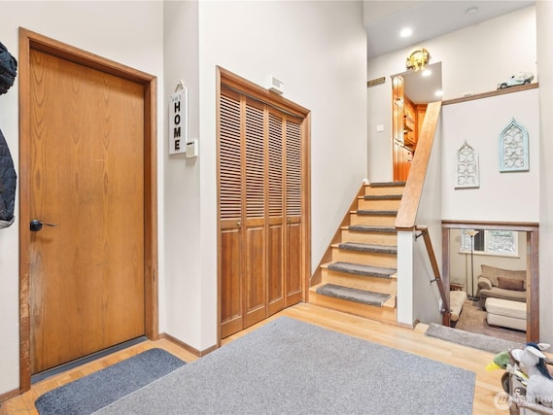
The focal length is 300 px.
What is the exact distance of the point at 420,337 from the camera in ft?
7.88

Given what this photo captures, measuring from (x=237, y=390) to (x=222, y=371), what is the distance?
0.22 m

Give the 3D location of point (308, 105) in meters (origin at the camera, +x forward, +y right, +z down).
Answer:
(3.24, 0.34, -1.10)

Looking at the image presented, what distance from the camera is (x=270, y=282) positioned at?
2.86 m

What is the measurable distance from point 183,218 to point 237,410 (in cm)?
130

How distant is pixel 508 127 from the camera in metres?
3.50

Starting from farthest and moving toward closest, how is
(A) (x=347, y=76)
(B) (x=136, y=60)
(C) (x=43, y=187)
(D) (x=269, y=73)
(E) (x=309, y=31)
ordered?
(A) (x=347, y=76) > (E) (x=309, y=31) > (D) (x=269, y=73) > (B) (x=136, y=60) > (C) (x=43, y=187)

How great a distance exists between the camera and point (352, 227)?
3.68 meters

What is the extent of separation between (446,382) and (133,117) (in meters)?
2.81

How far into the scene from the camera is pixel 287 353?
212cm

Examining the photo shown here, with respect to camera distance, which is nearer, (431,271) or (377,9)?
(431,271)

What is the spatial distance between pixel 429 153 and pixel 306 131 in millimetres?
1303

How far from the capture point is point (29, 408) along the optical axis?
5.26 feet

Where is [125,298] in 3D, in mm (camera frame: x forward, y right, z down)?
(2313, -1166, 706)

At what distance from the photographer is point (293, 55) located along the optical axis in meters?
3.02

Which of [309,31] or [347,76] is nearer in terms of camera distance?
[309,31]

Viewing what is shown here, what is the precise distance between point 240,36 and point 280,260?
2017 mm

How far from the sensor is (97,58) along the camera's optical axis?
2.05 metres

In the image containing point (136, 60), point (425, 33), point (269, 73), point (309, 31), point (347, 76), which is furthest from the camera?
point (425, 33)

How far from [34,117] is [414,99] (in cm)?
700

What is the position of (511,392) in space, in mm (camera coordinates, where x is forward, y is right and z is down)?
(1414, 1090, 856)

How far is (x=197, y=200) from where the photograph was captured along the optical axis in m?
2.14
